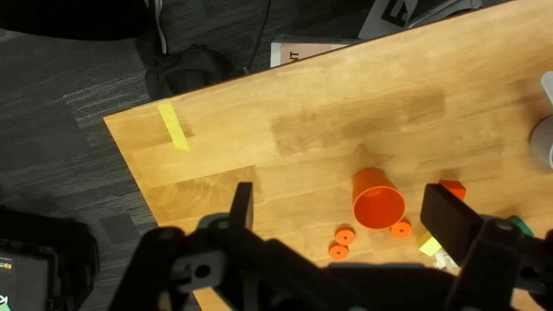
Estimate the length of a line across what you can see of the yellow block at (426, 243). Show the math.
Actual size ≈ 3.7 cm
Edges: (420, 237), (435, 252)
Size in pixels = √((435 − 420)² + (252 − 237)²) = 21 px
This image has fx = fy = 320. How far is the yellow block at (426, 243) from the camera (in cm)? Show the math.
Distance from the camera = focal length × actual size / size in pixels = 320 × 3.7 / 21 = 56.4 cm
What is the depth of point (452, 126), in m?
0.496
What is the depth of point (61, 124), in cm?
149.0
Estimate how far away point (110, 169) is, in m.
1.558
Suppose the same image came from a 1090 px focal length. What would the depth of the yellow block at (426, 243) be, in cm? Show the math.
Distance from the camera = focal length × actual size / size in pixels = 1090 × 3.7 / 21 = 192.0 cm
